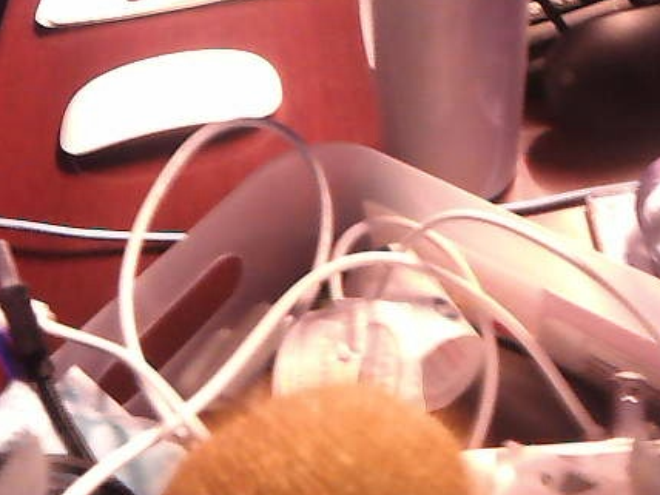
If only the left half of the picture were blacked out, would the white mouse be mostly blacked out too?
Yes

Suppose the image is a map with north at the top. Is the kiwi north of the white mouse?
No

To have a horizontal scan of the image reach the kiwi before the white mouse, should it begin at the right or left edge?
Right

